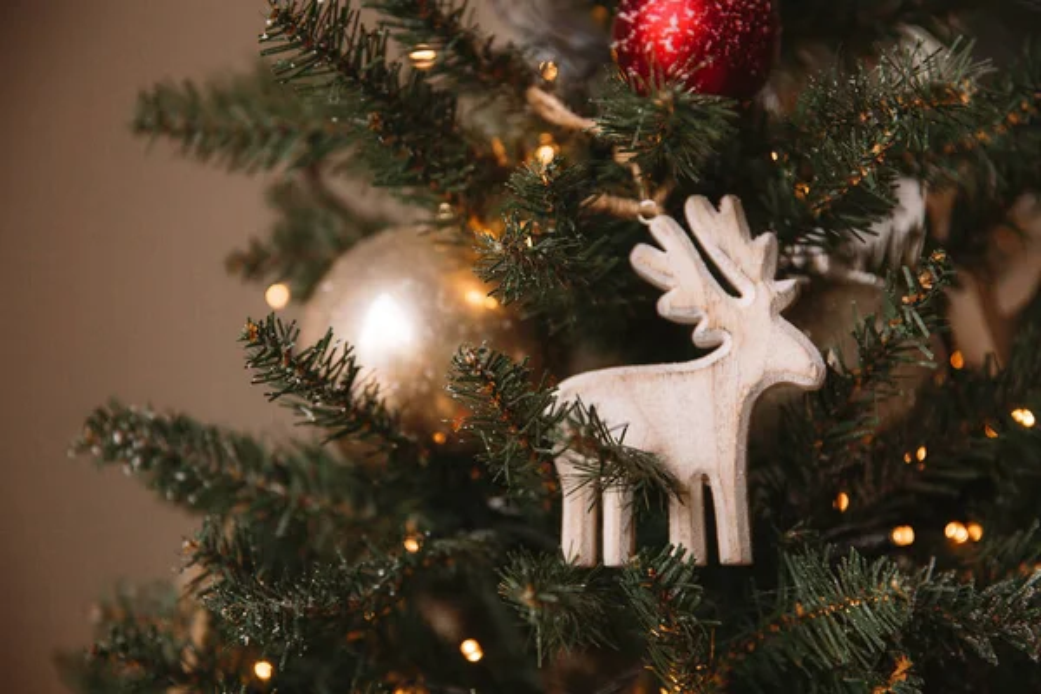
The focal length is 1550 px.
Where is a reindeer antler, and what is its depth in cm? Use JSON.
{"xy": [694, 271], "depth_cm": 46.7}
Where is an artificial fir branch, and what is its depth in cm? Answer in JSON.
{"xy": [316, 587], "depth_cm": 47.5}
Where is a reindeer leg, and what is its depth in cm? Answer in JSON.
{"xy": [578, 516], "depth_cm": 46.2}
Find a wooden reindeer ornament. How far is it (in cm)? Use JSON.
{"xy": [693, 387], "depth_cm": 46.0}
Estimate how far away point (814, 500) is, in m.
0.502
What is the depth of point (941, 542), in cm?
51.4
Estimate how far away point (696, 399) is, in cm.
46.0
